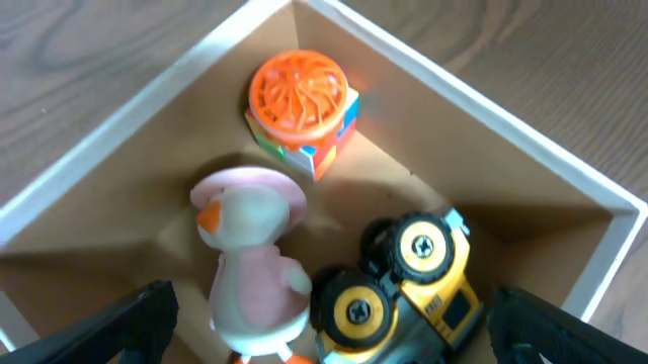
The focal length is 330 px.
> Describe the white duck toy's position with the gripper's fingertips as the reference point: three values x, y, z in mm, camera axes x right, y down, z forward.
-40, -26, 78
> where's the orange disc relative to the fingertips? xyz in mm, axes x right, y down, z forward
-13, -79, 67
